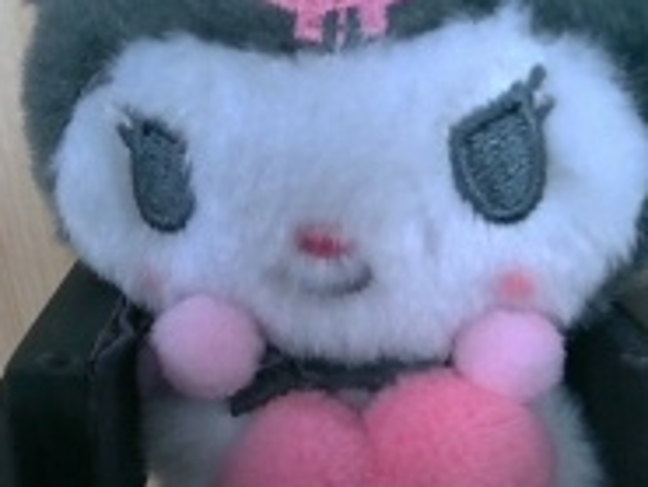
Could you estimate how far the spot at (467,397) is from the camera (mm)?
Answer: 76 millimeters.
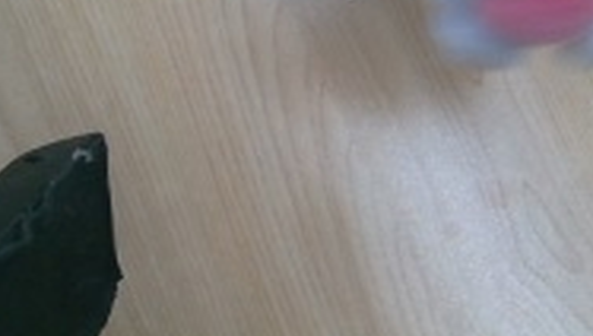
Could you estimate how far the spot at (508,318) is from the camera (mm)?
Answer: 237 millimeters.
